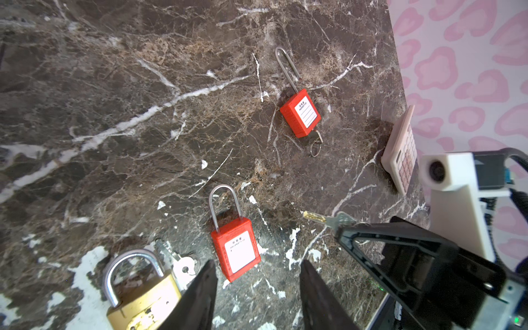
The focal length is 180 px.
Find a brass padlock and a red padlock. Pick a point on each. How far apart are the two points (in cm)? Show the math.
Brass padlock: pixel (145, 307), depth ≈ 14.6 cm
Red padlock: pixel (233, 237), depth ≈ 18.2 cm
Offset across the image ≈ 7.5 cm
Depth offset = 18.2 − 14.6 = 3.6 cm
Straight-line distance = √(offset across the image² + depth offset²) = √(7.5² + 3.6²) = 8.3 cm
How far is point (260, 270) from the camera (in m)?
0.22
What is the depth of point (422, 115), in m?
0.49
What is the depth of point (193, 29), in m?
0.19
